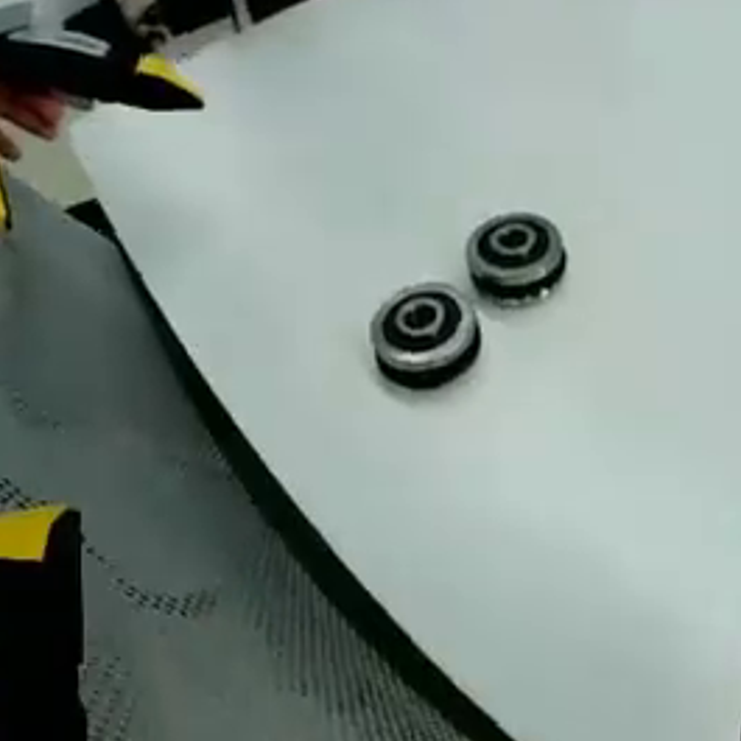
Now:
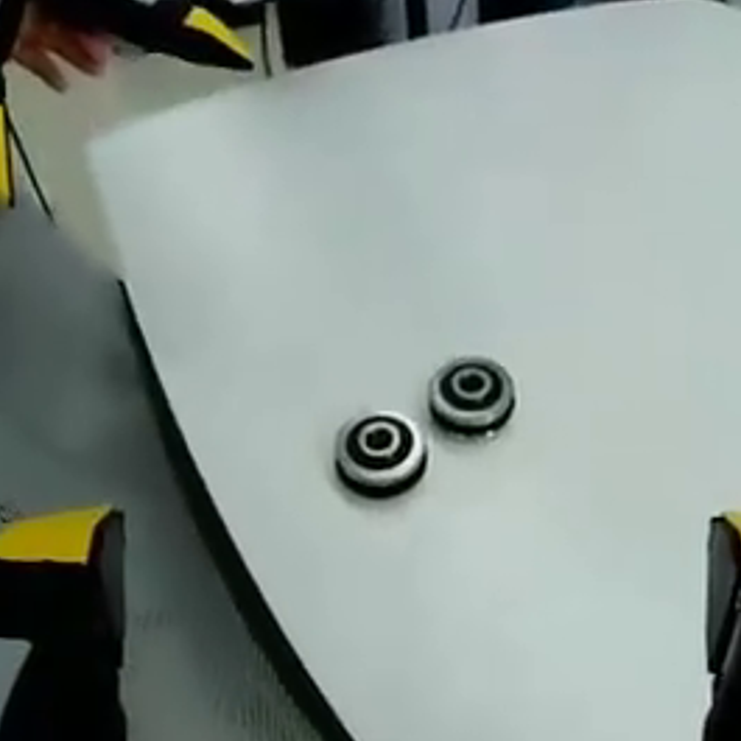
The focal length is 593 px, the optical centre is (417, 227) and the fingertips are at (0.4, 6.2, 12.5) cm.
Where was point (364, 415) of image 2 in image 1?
[400, 294]
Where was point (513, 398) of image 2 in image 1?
[562, 249]
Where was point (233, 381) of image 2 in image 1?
[246, 308]
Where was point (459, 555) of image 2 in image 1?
[521, 440]
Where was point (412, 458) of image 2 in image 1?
[460, 333]
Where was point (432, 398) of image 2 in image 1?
[472, 262]
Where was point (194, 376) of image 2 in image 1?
[204, 315]
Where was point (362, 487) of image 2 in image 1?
[406, 376]
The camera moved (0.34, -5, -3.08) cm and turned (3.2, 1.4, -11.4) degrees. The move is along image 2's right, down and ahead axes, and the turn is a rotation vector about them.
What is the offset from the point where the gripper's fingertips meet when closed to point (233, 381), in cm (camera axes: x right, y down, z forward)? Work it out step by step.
In image 1: (246, 308)
Lens distortion: too large to triangulate
Depth ≈ 31.1 cm
Right of the camera ≈ -10.3 cm
Down from the camera ≈ 8.6 cm
From the fingertips = (right, down, depth) - fingertips = (-10.3, 8.6, 31.1) - (0.4, 6.2, 12.5) = (-10.7, 2.4, 18.6) cm
Would closing now pinch that exact spot? no
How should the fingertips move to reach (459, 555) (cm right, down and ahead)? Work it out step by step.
In image 1: (521, 440)
Lens distortion: too large to triangulate
Depth ≈ 22.8 cm
Right of the camera ≈ 1.8 cm
Down from the camera ≈ 14.1 cm
From the fingertips = (right, down, depth) - fingertips = (1.8, 14.1, 22.8) - (0.4, 6.2, 12.5) = (1.4, 7.9, 10.3) cm
Would closing now pinch that exact spot? no
